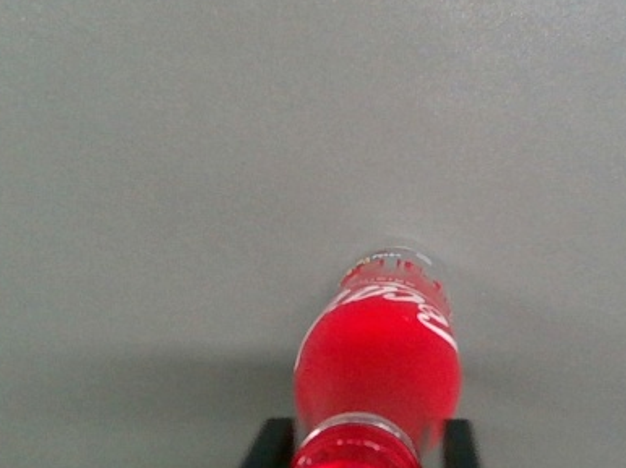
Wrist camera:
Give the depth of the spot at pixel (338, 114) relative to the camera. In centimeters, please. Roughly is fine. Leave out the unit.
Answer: 29
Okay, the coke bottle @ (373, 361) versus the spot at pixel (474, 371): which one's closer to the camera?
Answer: coke bottle @ (373, 361)
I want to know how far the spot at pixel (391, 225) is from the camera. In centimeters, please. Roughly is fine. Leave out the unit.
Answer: 30
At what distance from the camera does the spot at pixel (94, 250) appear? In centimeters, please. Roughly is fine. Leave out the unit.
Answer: 32
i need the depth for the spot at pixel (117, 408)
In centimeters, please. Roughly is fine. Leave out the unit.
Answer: 33
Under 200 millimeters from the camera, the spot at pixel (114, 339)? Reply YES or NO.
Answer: NO
